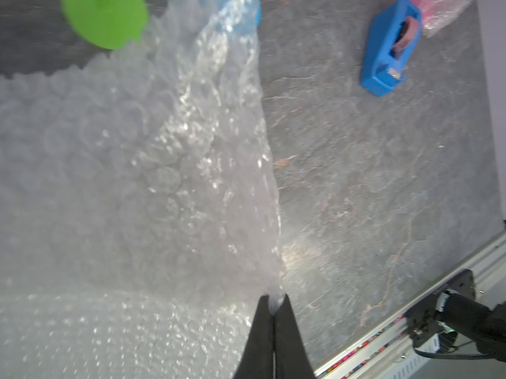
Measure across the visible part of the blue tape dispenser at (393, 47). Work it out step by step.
Real span: about 6.6 cm
Endpoints: (368, 39), (410, 53)
Span in pixels = sqrt((410 - 368)^2 + (53 - 39)^2) = 44 px
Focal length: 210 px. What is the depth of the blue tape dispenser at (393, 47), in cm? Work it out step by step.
Depth = focal length * real span / span in pixels = 210 * 6.6 / 44 = 31.5 cm
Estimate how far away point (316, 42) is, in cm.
31.4
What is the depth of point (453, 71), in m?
0.428
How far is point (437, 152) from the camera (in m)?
0.416
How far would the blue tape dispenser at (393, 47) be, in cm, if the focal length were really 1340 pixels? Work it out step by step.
Depth = focal length * real span / span in pixels = 1340 * 6.6 / 44 = 201.0 cm
